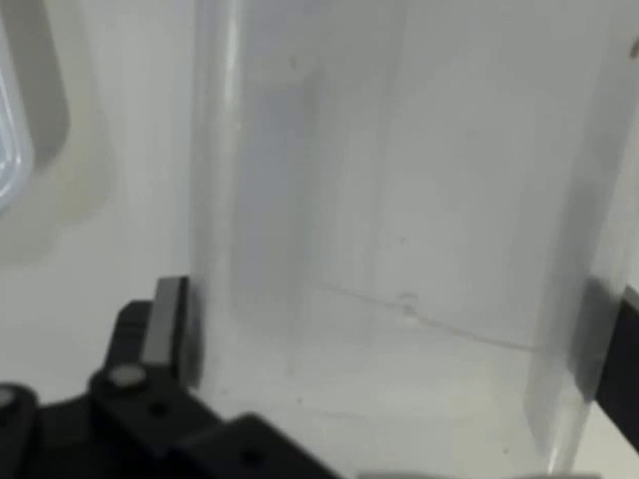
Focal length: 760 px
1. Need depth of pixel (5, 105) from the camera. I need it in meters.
The depth is 0.214 meters.
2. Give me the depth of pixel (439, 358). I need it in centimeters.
19.3 centimeters.
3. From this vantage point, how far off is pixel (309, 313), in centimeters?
Its depth is about 19.1 centimeters.
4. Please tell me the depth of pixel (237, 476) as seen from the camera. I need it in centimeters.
Around 9.0 centimeters.
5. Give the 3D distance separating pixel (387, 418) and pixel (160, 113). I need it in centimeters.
Just about 10.8 centimeters.
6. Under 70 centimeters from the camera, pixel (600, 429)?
yes
